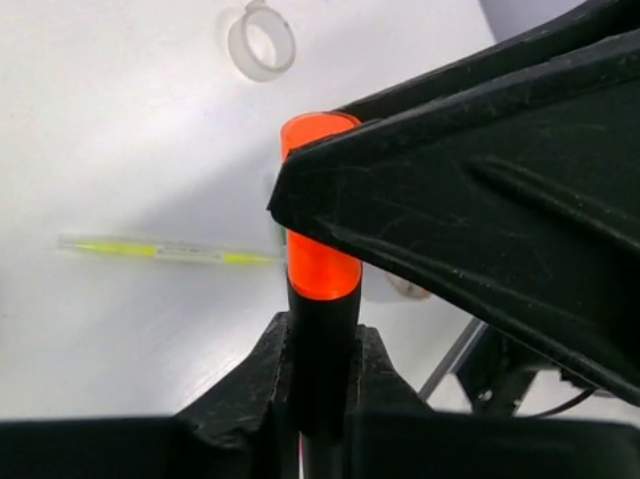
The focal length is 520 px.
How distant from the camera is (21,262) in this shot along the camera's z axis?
0.964 feet

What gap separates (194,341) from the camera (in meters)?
0.349

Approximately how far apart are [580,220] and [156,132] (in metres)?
0.317

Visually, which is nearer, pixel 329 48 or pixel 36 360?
pixel 36 360

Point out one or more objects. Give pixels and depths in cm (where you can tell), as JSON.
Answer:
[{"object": "thin yellow stick", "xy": [165, 251], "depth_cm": 34.5}, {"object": "small clear ring", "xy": [259, 45]}]

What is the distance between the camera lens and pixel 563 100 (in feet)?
0.267

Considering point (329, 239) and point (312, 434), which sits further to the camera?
point (312, 434)

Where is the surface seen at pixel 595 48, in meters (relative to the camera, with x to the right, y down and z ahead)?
(0.044, -0.031, 0.083)

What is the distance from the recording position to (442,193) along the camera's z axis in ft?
0.292

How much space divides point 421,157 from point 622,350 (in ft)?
0.171

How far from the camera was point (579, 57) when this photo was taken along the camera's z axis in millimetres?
82

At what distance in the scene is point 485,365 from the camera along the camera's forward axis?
533 mm

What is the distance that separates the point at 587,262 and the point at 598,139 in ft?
0.069

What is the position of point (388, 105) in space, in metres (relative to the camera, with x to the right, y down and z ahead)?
(0.015, -0.029, 0.115)

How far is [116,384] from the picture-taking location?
1.029ft

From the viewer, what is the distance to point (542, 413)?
610mm

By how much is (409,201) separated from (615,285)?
4.0 centimetres

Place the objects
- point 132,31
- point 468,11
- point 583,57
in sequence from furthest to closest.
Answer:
point 468,11 → point 132,31 → point 583,57
